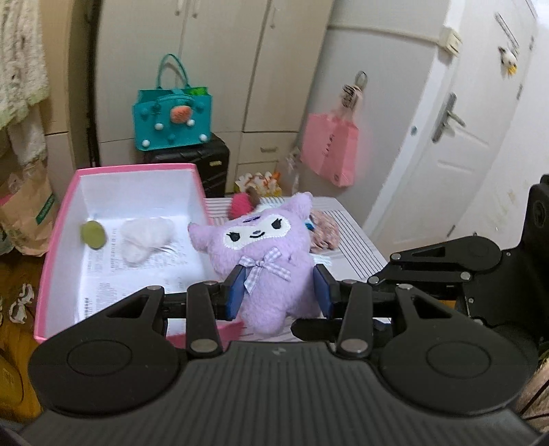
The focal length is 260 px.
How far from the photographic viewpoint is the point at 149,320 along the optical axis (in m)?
0.07

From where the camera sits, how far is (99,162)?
94.0 cm

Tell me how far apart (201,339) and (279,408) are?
33mm

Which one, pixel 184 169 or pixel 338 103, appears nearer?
pixel 184 169

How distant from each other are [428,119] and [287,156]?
0.83 m

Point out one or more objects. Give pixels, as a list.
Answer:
- pink box (55, 240)

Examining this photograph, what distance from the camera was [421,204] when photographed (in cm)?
113.0

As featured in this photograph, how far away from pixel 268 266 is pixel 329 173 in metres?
1.02

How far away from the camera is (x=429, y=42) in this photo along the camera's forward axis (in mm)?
628

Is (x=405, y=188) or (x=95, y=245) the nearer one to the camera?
(x=95, y=245)

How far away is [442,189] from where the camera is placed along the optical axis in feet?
3.69

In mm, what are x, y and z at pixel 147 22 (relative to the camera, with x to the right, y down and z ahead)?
(-497, -724, 682)

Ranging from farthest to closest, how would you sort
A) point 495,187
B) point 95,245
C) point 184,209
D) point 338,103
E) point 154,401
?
point 495,187, point 338,103, point 184,209, point 95,245, point 154,401

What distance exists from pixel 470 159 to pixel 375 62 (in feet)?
2.43

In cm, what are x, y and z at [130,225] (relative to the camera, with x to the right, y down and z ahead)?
(-21.2, 1.9, 32.9)

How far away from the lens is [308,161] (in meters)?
1.23

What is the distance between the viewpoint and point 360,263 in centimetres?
47.1

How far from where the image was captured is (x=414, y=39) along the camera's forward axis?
0.68 m
